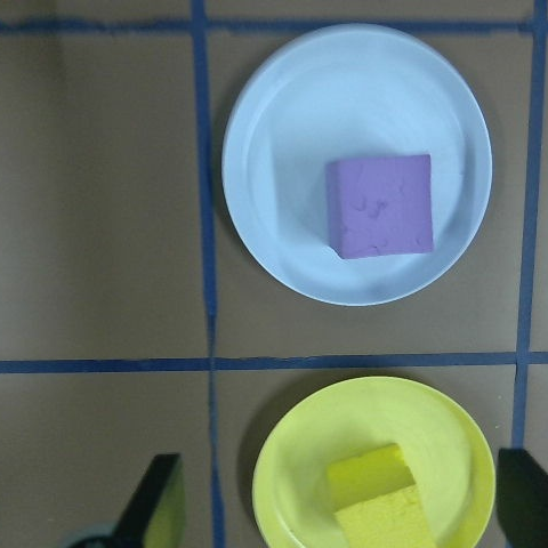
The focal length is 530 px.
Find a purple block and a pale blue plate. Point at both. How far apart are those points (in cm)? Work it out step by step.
Purple block: pixel (383, 204), depth ≈ 32.8 cm
Pale blue plate: pixel (271, 171), depth ≈ 38.4 cm
Offset in the image plane ≈ 7.9 cm
Depth offset = 38.4 - 32.8 = 5.6 cm
Total distance = √(offset in the image plane² + depth offset²) = √(7.9² + 5.6²) = 9.7 cm
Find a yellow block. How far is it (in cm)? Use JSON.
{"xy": [383, 501], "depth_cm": 36.8}
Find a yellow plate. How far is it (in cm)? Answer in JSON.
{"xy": [306, 456], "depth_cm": 42.3}
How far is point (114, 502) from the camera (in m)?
0.426
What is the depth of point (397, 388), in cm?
41.5
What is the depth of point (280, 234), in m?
0.393
